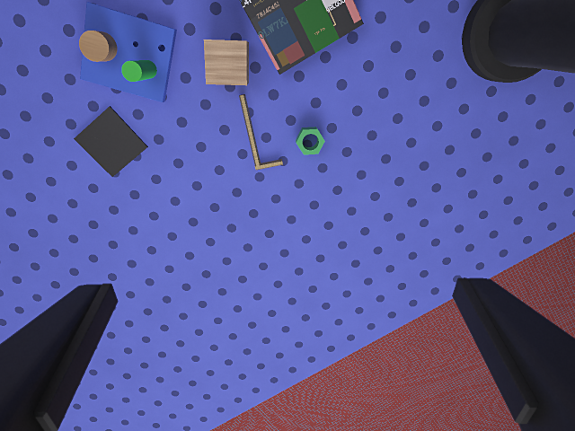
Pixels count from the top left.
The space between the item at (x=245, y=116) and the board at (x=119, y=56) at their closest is 7 cm.
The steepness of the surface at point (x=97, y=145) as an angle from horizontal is 0 deg.
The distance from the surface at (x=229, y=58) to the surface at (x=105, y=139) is 16 cm.
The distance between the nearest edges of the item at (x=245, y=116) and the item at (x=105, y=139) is 10 cm.
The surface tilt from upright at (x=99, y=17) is 90 deg.
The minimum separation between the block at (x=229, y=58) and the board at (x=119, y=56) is 3 cm.
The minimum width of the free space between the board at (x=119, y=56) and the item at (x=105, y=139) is 2 cm.
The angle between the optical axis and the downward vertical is 23 deg.
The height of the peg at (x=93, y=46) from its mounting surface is 2 cm.
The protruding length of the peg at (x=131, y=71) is 5 cm.
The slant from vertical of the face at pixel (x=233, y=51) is 90 deg.
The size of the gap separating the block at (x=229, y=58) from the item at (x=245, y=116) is 1 cm.
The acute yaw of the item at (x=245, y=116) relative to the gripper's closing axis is 80 deg.
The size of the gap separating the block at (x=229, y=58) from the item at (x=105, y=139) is 9 cm.
